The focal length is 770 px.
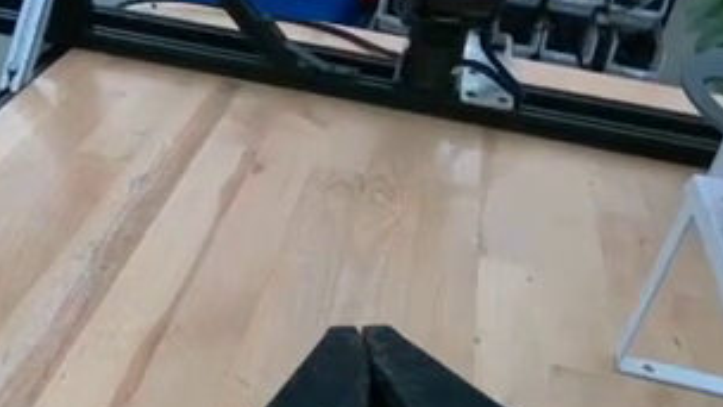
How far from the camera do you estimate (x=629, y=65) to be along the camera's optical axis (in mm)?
2429

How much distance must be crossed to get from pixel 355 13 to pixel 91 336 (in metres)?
2.175

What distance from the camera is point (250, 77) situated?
29.91 inches

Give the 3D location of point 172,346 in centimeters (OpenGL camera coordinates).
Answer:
(-11.4, -8.6, -44.8)

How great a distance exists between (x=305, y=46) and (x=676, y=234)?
18.23 inches

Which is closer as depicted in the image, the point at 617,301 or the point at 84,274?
the point at 84,274

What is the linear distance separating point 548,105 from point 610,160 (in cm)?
8.6

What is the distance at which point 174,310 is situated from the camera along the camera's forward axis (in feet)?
1.554

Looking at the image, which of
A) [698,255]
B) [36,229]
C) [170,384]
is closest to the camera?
[170,384]

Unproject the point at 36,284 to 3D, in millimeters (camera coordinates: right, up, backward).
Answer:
(-209, -52, -472)

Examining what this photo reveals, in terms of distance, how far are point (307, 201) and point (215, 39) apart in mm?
272

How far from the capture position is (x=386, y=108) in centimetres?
75.6

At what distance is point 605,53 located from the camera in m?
2.400

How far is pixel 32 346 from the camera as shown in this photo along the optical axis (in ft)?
1.405

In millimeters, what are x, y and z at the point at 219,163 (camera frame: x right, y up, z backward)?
(-118, 33, -627)

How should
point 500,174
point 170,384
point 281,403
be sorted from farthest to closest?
point 500,174, point 170,384, point 281,403

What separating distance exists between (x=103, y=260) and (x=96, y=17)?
38.5cm

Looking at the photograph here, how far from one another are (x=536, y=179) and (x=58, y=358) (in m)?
0.428

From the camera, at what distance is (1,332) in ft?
1.420

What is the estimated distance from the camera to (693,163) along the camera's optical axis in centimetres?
74.5

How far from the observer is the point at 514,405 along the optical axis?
45.6 cm

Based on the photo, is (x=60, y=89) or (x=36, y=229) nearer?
(x=36, y=229)
